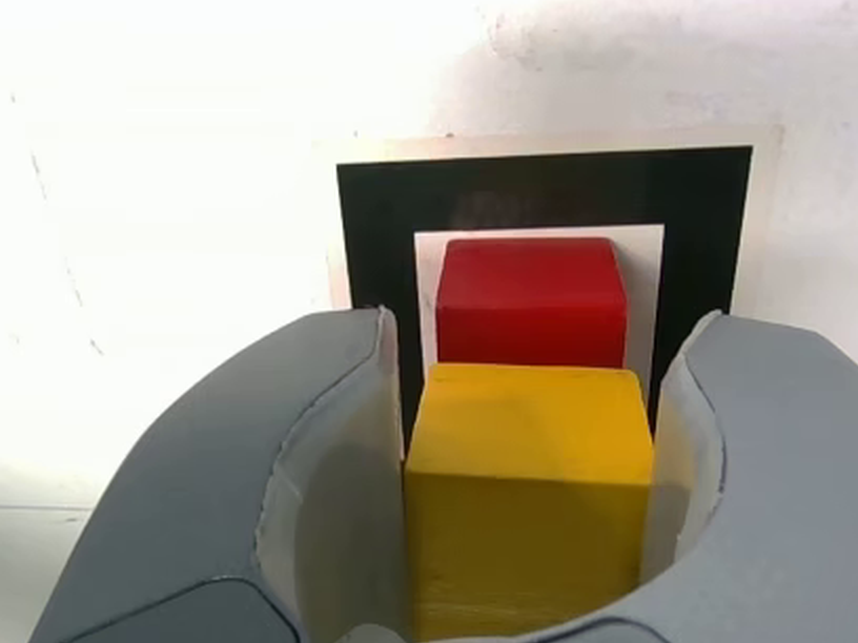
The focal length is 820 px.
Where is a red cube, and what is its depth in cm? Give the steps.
Position in the image: (524, 301)
Edges: (436, 303), (625, 303)
Size in the image = 625 - 436 = 189 px
Physical size ~ 4.0 cm
Distance from the camera = focal length * physical size / size in the image = 820 * 4.0 / 189 = 17.4 cm
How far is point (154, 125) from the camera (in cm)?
20.2
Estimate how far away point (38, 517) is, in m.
0.276
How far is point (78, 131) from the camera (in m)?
0.205
